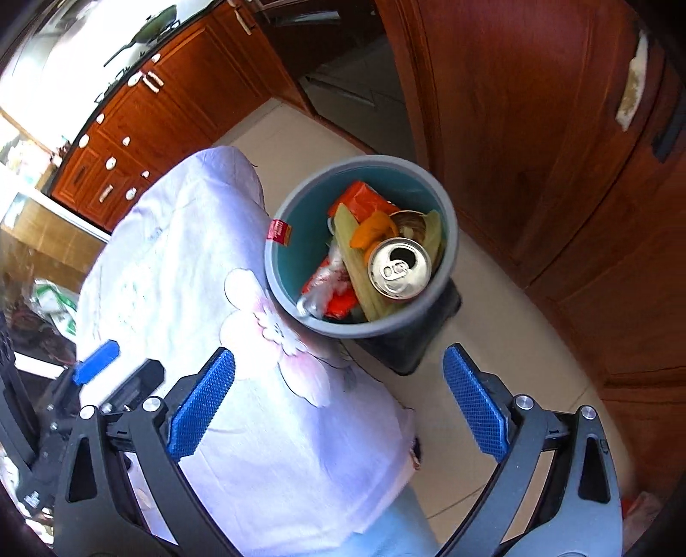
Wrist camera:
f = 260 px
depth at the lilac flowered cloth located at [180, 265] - 28.7 cm
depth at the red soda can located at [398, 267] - 21.9 cm
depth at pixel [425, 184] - 28.6 cm
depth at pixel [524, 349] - 50.4 cm
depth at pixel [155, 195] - 39.5 cm
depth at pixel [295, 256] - 37.0 cm
